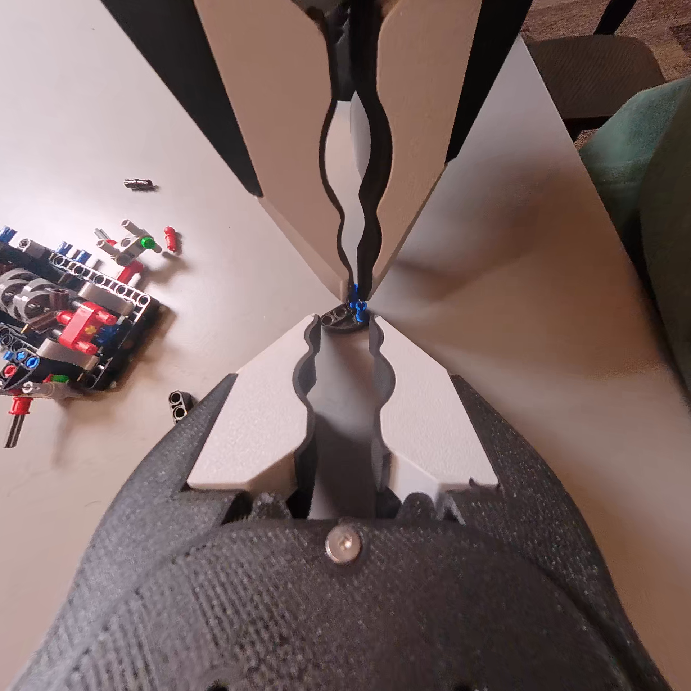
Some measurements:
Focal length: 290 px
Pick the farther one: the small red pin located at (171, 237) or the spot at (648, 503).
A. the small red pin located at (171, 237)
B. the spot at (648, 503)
A
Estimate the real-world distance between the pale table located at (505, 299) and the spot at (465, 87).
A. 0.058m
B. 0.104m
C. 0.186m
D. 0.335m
B
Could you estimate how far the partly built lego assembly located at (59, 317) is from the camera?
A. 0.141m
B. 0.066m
A
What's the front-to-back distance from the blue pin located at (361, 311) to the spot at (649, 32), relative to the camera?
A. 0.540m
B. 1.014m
B
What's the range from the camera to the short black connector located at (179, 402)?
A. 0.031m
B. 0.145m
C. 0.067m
B
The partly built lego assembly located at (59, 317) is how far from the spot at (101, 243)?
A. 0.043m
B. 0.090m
A
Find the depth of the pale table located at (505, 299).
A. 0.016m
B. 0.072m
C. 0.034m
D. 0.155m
D
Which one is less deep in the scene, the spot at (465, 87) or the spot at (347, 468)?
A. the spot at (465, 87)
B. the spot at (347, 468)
A
